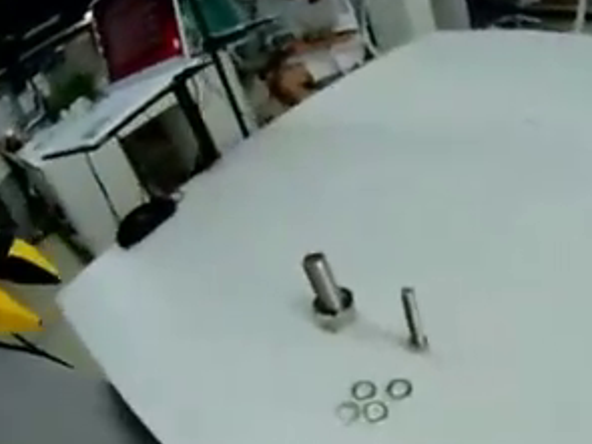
Distance of the spot at (207,238) relative to the spot at (352,43)? Measure in centimeters. Answer in a sentence.
The segment joining the spot at (352,43) and the spot at (207,238) has a length of 207.7 cm.
The spot at (352,43) is further than the spot at (277,270) by how much? Measure in centimeters. Answer in a sentence.
How much farther the spot at (352,43) is than the spot at (277,270) from the camera: 184.8 cm.
What's the distance to the spot at (456,115) from the camera position? Measure in centimeters. Answer in a sentence.
The distance from the camera to the spot at (456,115) is 60.9 cm.
Would you say the spot at (143,185) sits under 400 cm away from the camera? (yes/no)
Yes.
What is the distance between the camera and the spot at (139,340)? Measure in centimeters. Answer in a sentence.
The camera's distance to the spot at (139,340) comes out to 43.0 cm.
Work out how far the spot at (456,115) is from the spot at (277,270). Measure in centimeters. Answer in a sentence.
As the crow flies, the spot at (456,115) to the spot at (277,270) is 37.9 cm.
Tell me if the spot at (207,238) is beyond 30 cm from the camera. (yes/no)
Yes.
